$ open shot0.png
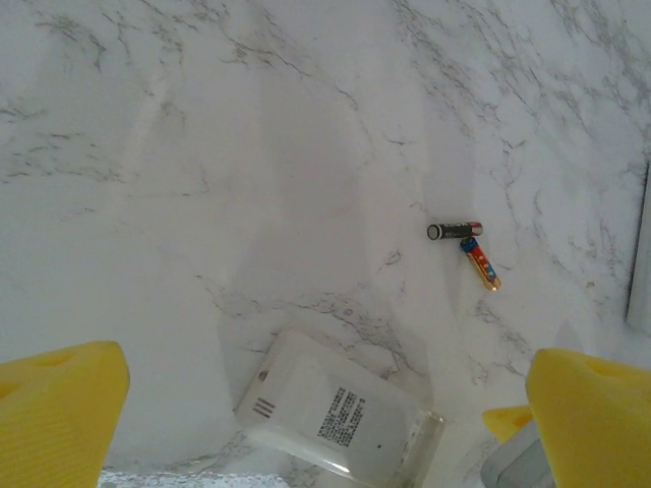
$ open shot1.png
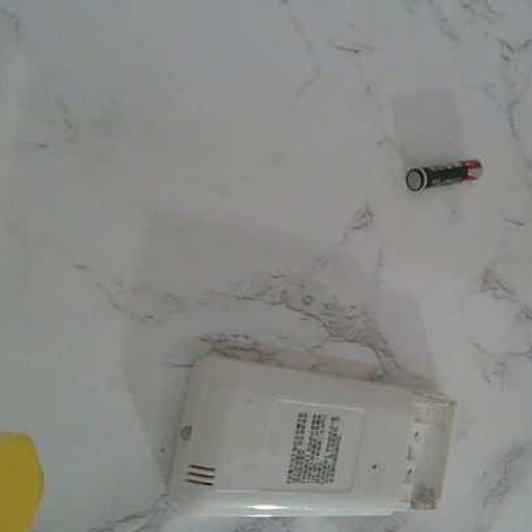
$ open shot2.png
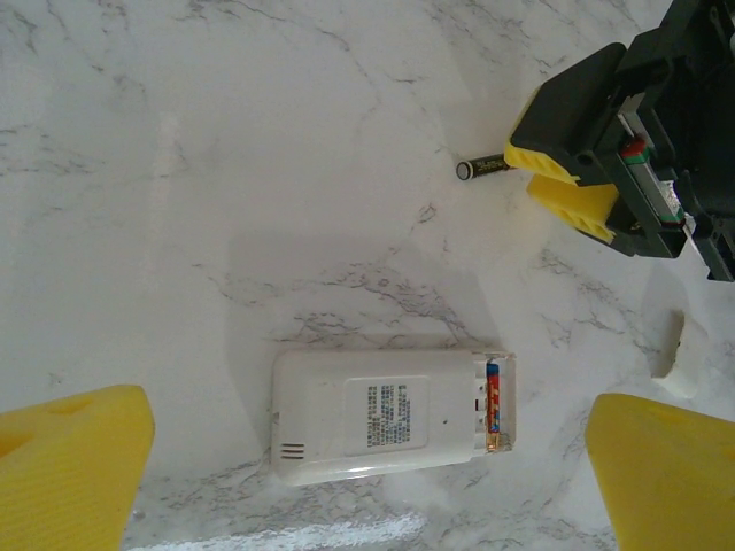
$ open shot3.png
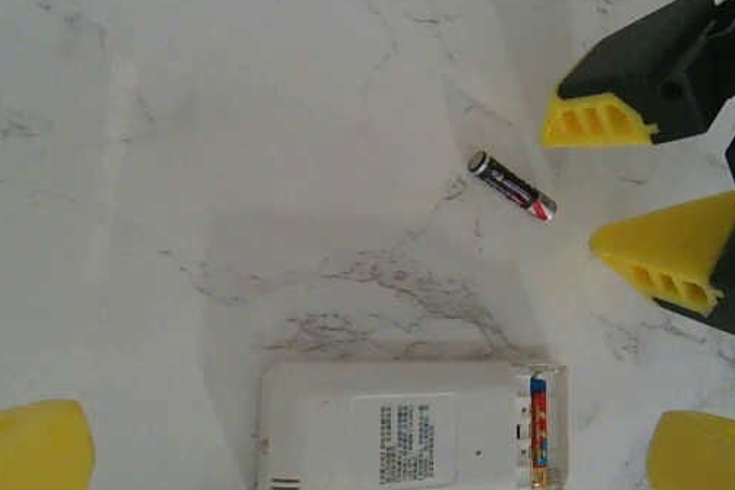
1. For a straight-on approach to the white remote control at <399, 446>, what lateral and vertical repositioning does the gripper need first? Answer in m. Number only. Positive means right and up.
0.009, -0.078
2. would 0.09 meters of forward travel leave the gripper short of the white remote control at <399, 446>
No.
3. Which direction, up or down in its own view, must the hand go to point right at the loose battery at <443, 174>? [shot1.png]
up
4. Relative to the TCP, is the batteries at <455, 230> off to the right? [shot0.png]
Yes.
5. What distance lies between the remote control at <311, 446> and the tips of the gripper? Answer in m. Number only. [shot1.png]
0.091
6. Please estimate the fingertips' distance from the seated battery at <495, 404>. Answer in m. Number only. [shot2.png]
0.149
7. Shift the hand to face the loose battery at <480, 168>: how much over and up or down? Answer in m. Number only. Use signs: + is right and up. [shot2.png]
0.058, 0.002
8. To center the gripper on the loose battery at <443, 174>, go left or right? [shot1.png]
right
